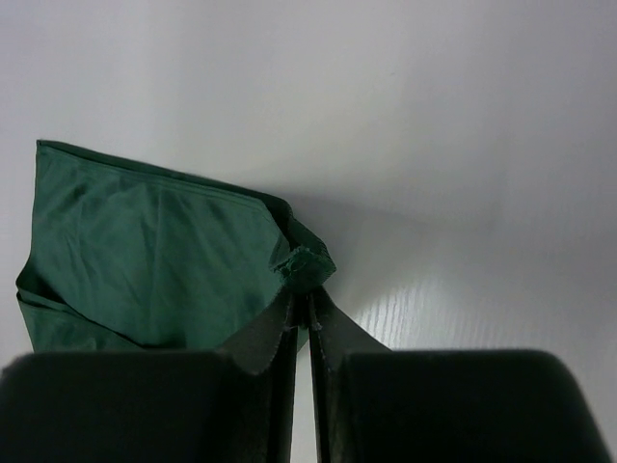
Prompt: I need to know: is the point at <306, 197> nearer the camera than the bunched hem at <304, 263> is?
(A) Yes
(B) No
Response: B

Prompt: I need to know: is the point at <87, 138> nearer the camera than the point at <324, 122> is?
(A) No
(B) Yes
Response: A

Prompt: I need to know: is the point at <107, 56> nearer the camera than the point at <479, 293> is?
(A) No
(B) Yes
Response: A

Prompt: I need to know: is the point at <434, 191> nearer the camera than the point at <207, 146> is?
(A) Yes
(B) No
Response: A

